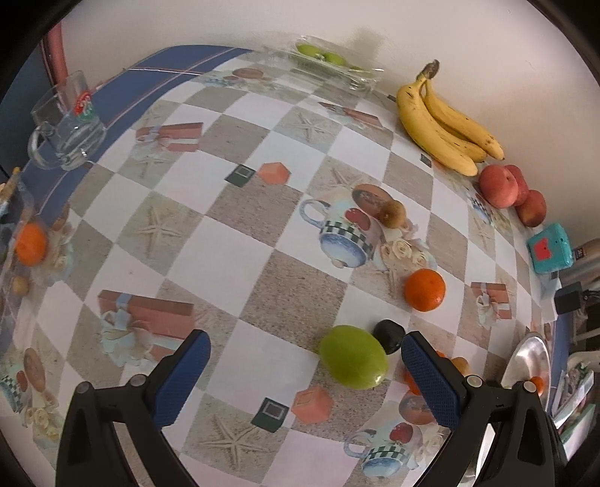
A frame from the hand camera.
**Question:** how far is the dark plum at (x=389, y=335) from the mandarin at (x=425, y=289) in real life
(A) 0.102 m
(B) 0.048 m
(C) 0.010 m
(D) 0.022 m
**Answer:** (B) 0.048 m

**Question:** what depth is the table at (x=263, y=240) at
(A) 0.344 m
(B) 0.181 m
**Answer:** (B) 0.181 m

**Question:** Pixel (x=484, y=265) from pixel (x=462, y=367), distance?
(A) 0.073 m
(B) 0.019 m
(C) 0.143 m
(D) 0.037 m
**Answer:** (C) 0.143 m

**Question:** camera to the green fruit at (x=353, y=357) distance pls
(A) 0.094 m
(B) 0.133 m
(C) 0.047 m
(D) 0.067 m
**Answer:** (B) 0.133 m

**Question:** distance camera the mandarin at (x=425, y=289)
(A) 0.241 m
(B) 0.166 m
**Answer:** (B) 0.166 m

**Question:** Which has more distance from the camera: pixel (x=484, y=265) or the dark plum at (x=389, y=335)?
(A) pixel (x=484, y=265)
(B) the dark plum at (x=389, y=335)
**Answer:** (A) pixel (x=484, y=265)

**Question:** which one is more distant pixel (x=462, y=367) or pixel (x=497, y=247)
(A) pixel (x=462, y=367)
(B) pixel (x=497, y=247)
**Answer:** (B) pixel (x=497, y=247)

